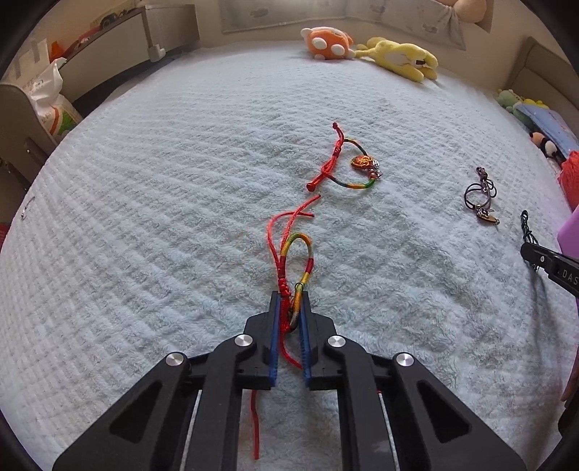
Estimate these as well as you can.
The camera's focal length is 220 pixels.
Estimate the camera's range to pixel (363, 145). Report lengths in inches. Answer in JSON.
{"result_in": 7.9}
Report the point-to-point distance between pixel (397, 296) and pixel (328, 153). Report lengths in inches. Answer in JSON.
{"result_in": 5.3}
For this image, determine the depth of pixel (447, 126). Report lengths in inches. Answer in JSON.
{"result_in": 9.9}
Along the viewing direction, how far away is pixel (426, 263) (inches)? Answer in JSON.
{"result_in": 5.1}
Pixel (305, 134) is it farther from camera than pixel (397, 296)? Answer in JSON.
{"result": true}
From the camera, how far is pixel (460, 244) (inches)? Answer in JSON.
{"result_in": 5.4}
